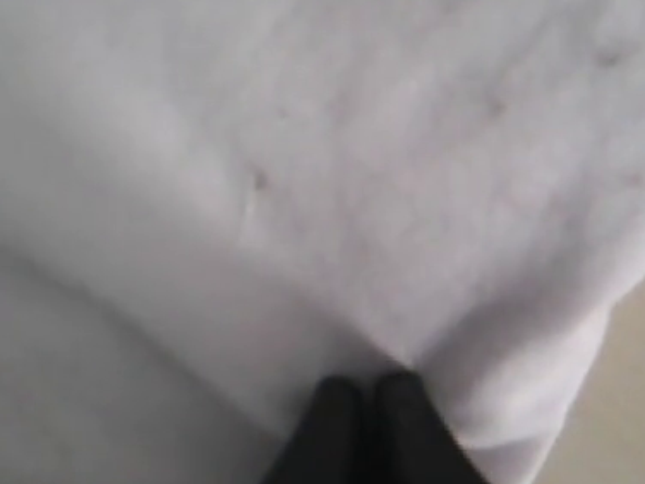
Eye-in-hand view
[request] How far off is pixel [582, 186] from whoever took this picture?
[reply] The camera is 119 millimeters from pixel [582, 186].
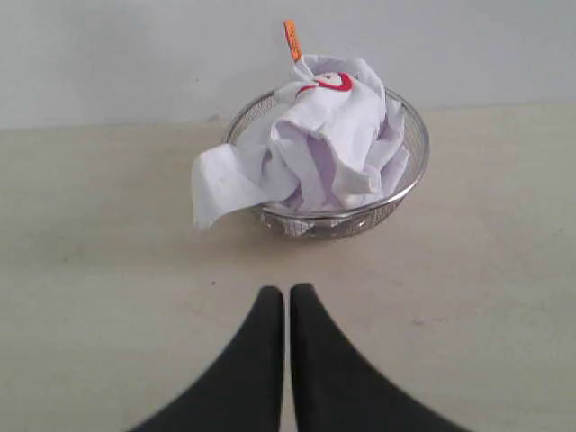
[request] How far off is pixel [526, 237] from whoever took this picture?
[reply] The camera is 408 millimeters from pixel [526, 237].
